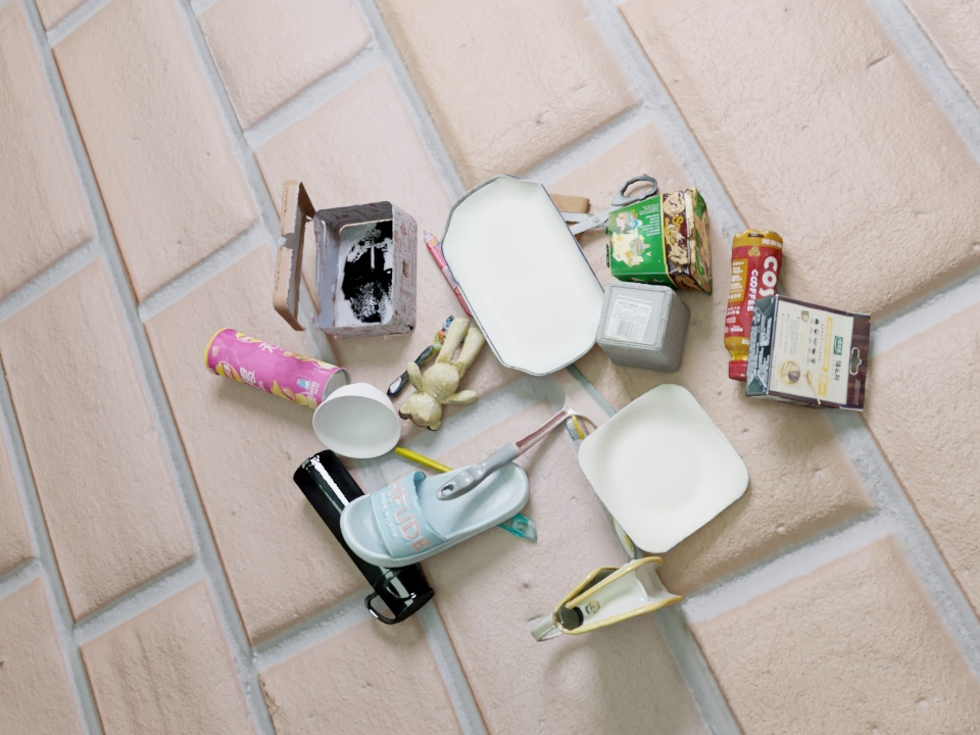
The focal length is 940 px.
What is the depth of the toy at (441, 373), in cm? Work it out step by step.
Opposite edges: (482, 333), (400, 418)
Physical size across the view ≈ 15.6 cm
Size in the image = sqrt((482 - 400)^2 + (418 - 333)^2) = 118 px
Distance from the camera = focal length * physical size / size in the image = 940 * 15.6 / 118 = 124.3 cm
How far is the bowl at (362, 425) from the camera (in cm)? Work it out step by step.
Opposite edges: (312, 421), (401, 421)
Physical size across the view ≈ 12.0 cm
Size in the image = 401 - 312 = 89 px
Distance from the camera = focal length * physical size / size in the image = 940 * 12.0 / 89 = 126.7 cm
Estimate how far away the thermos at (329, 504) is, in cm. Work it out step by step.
Opposite edges: (317, 453), (410, 616)
Physical size across the view ≈ 25.0 cm
Size in the image = sqrt((410 - 317)^2 + (616 - 453)^2) = 188 px
Distance from the camera = focal length * physical size / size in the image = 940 * 25.0 / 188 = 125.0 cm
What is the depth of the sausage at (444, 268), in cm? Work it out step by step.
Opposite edges: (426, 231), (468, 315)
Physical size across the view ≈ 12.9 cm
Size in the image = sqrt((468 - 426)^2 + (315 - 231)^2) = 94 px
Distance from the camera = focal length * physical size / size in the image = 940 * 12.9 / 94 = 129.0 cm
